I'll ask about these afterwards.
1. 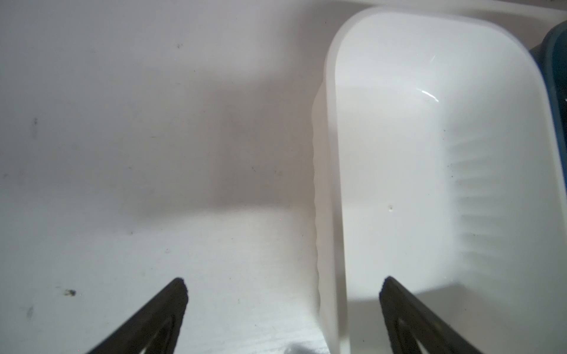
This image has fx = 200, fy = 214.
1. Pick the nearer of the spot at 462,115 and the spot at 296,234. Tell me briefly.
Should be the spot at 296,234.
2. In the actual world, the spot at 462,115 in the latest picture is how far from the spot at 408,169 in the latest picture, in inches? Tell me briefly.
Straight line: 2.7 inches.
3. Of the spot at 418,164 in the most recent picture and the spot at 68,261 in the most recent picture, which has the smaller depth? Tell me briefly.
the spot at 68,261 in the most recent picture
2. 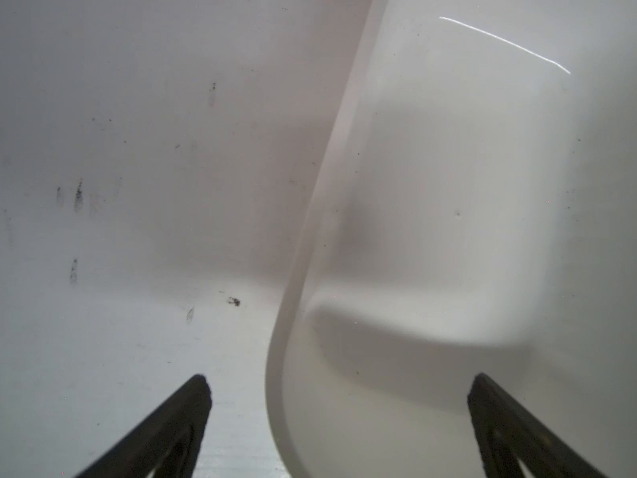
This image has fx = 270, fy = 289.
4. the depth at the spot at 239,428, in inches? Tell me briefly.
5.9 inches.
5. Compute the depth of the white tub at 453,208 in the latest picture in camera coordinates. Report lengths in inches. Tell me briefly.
About 6.0 inches from the camera.
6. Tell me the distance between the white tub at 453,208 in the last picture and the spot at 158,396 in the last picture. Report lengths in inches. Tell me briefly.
About 7.4 inches apart.
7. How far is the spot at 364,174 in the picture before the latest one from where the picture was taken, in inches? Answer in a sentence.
It's about 6.9 inches away.
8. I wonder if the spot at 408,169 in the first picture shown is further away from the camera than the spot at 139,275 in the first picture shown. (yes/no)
Yes.
